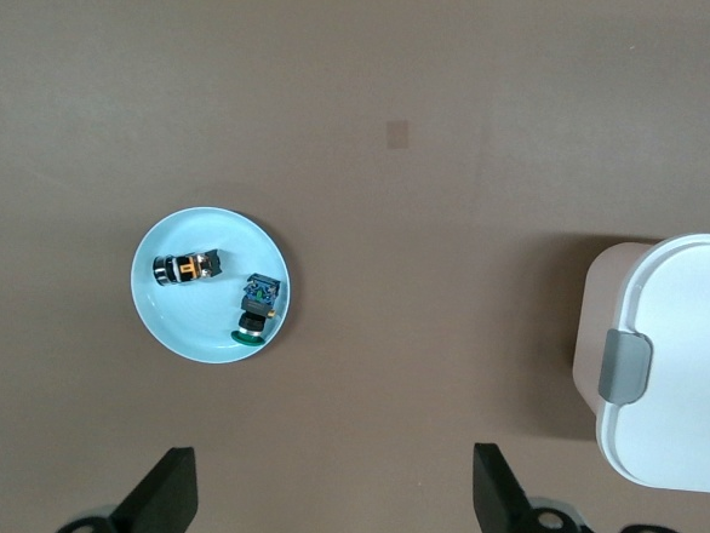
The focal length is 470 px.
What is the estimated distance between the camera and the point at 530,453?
581 millimetres

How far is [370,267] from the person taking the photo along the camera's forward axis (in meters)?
0.551

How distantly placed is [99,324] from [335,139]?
1.198 ft

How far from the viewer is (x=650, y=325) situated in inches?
15.20

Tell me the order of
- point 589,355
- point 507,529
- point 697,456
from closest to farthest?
1. point 507,529
2. point 697,456
3. point 589,355

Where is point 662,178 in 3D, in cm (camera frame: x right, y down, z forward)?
(34.4, -9.8, 51.4)

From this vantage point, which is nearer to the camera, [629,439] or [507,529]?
[507,529]

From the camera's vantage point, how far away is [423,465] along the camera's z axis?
591 mm

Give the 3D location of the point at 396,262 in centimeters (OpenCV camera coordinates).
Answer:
(4.9, -0.5, 54.8)

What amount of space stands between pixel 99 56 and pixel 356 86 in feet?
0.939

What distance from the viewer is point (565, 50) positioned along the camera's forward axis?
499 millimetres

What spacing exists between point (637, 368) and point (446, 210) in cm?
25.0

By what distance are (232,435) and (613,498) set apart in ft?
1.635

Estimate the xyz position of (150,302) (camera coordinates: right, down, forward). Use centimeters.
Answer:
(-24.5, 4.3, 56.8)

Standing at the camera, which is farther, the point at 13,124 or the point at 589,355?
the point at 13,124

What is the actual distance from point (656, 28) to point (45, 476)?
0.913 meters

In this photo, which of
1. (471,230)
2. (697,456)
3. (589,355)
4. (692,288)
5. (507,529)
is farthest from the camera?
(471,230)

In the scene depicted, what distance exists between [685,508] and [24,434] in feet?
2.828

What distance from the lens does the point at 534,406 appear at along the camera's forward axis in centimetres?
56.9

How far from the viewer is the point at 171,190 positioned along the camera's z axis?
1.801 feet

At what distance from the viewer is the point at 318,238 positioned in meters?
0.549

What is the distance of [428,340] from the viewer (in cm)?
56.2

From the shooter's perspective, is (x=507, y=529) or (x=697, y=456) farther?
(x=697, y=456)
